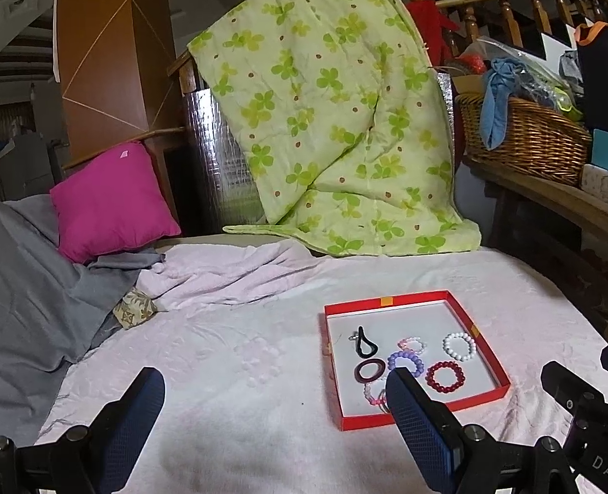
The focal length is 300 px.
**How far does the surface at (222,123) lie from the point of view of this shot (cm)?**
It's about 107.7 cm away.

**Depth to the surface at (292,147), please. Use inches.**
The camera is 39.8 in from the surface at (292,147).

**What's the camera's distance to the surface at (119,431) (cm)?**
Roughly 6.2 cm from the viewpoint.

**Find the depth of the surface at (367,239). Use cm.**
The surface at (367,239) sits about 90.2 cm away.

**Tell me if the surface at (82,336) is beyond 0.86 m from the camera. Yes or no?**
no

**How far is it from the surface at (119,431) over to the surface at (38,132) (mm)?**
Estimated: 5298 mm.

